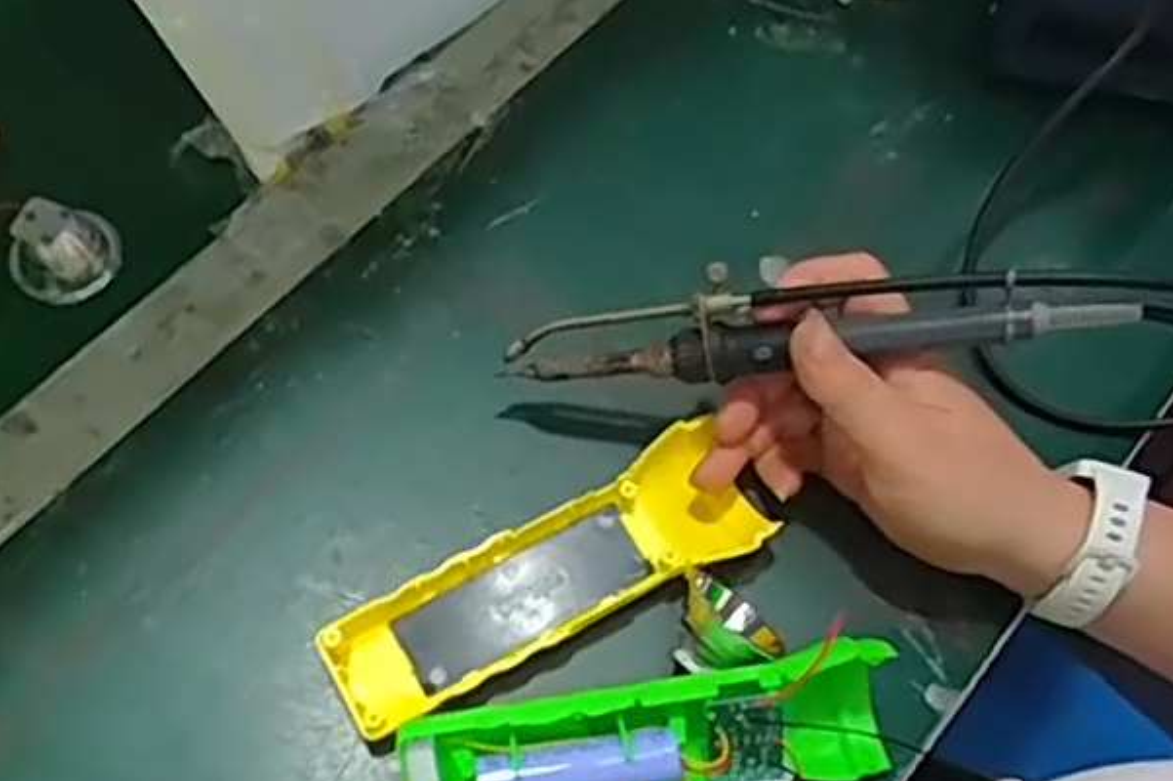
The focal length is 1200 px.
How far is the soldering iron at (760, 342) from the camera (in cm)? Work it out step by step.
Opposite edges: (540, 326), (1137, 322)
True size parallel to the image plane ≈ 20.2 cm
Apparent size = sqrt((1137 - 540)^2 + (326 - 322)^2) = 597 px
Depth = focal length * true size / apparent size = 1200 * 20.2 / 597 = 40.6 cm
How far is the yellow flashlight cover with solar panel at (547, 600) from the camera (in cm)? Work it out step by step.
Opposite edges: (346, 709), (753, 491)
True size parallel to the image plane ≈ 16.5 cm
Apparent size = sqrt((753 - 346)^2 + (709 - 491)^2) = 462 px
Depth = focal length * true size / apparent size = 1200 * 16.5 / 462 = 42.9 cm
